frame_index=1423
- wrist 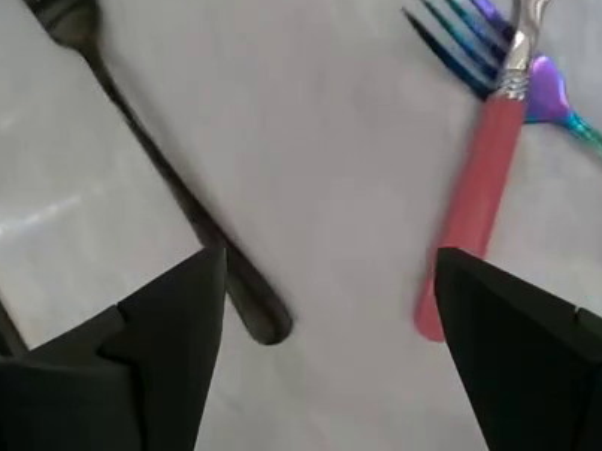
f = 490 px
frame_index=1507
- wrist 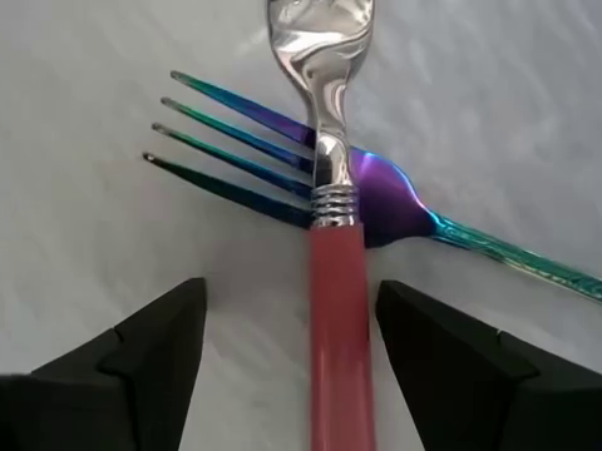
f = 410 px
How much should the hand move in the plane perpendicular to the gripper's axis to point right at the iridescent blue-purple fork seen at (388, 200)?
right by 2.2 centimetres, up by 2.6 centimetres
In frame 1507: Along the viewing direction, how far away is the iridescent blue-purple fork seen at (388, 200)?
10.3 centimetres
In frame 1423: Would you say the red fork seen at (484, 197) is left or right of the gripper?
right
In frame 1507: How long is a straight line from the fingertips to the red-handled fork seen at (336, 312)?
1.4 centimetres
